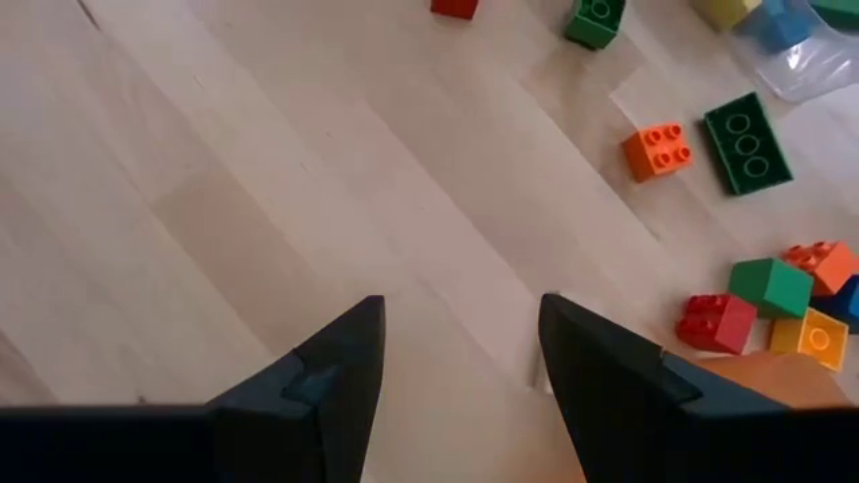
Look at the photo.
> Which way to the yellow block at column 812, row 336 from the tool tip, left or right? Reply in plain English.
Horizontally, the yellow block at column 812, row 336 is offset from the gripper to the right.
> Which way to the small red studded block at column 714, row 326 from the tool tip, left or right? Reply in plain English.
Horizontally, the small red studded block at column 714, row 326 is offset from the gripper to the right.
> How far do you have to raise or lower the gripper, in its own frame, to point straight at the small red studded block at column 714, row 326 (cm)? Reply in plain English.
The up/down offset of the small red studded block at column 714, row 326 from the tool axis, in the gripper's own frame, is 8.5 cm down.
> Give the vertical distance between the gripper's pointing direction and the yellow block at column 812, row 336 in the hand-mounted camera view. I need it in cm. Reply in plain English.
In the gripper frame, the vertical correction needed to align with the yellow block at column 812, row 336 is 10.2 cm down.
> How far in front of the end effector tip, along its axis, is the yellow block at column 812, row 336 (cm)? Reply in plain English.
The along-axis distance from the fingertips to the yellow block at column 812, row 336 works out to 14.8 cm.
